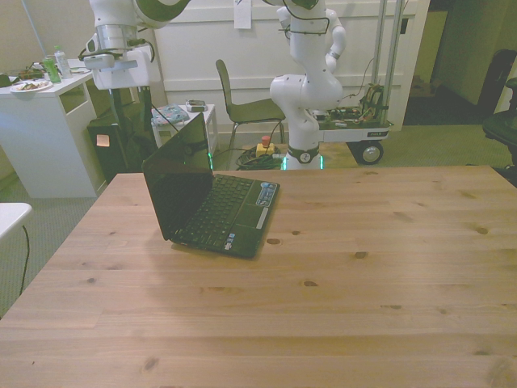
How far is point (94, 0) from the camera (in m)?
0.655
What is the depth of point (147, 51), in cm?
67.3
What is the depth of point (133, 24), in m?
0.699
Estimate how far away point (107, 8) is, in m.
0.659
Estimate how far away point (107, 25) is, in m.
0.666
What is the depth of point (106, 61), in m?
0.732
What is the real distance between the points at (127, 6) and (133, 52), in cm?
10.2
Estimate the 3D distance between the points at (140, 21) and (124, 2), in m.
0.049
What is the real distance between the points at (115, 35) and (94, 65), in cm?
12.5
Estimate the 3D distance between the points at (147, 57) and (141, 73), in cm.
3.6
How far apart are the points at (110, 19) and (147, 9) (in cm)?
9.5
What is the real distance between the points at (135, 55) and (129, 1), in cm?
12.1
